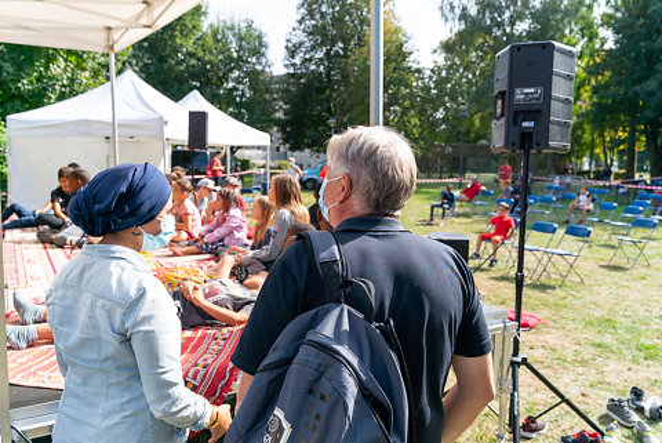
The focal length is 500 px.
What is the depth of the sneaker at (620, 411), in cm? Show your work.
Opposite edges: (607, 401), (636, 422)
Real span across the view ≈ 25.7 cm
Apparent span = √((636 - 607)² + (422 - 401)²) = 36 px
Depth = focal length · real span / apparent span = 500 · 25.7 / 36 = 356.9 cm
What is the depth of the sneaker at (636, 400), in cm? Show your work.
Opposite edges: (636, 386), (636, 411)
Real span across the view ≈ 19.0 cm
Apparent span = 411 - 386 = 25 px
Depth = focal length · real span / apparent span = 500 · 19.0 / 25 = 380.0 cm
